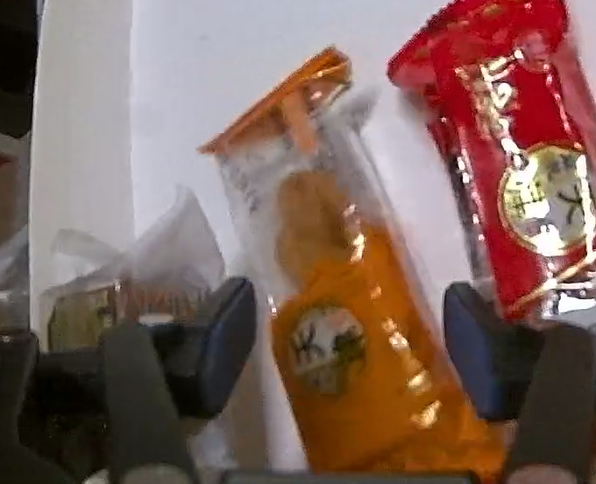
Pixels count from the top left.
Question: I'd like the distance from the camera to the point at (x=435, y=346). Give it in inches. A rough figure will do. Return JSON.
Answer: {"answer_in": 7}

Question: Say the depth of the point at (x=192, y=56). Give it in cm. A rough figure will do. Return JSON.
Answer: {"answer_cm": 28}

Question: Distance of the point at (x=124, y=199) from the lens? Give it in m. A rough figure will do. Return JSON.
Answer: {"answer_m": 0.29}

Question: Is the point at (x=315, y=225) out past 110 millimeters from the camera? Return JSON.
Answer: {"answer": true}

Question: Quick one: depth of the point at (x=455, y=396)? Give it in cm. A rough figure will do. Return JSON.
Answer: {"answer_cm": 16}

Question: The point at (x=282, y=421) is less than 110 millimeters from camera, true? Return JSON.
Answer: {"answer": false}

